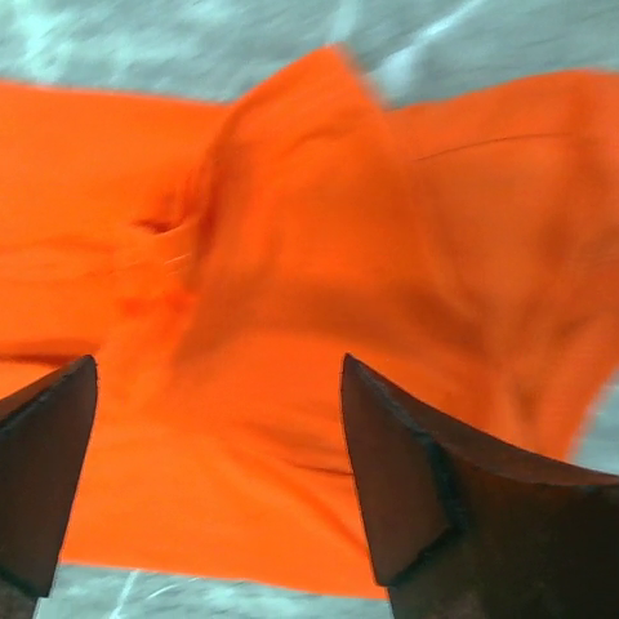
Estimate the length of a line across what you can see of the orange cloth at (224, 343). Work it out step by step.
Actual span ≈ 22.4 cm
Endpoints: (224, 105), (224, 575)
Apparent span = 575 − 105 = 470 px
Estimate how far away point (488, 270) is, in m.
0.21
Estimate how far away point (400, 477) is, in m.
0.10
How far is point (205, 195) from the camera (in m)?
0.21
